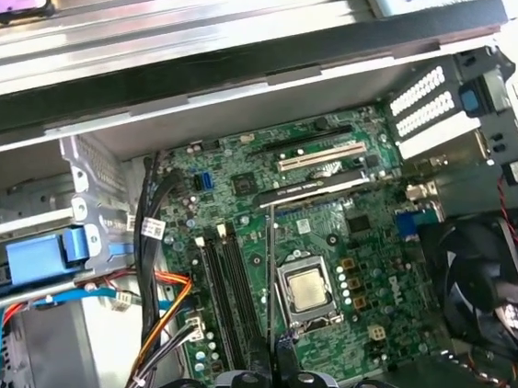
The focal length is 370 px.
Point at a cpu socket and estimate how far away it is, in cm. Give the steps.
Location: (308, 305)
Endpoints: (296, 260), (316, 328)
Size in pixels = sqrt((316 - 296)^2 + (328 - 260)^2) = 71 px
Physical size: about 6.4 cm
Distance from the camera = focal length * physical size / size in pixels = 370 * 6.4 / 71 = 33.4 cm
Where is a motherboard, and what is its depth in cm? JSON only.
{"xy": [353, 305], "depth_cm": 33.4}
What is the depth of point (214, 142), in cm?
34.3
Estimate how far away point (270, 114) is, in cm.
32.7
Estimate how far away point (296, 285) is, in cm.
33.1
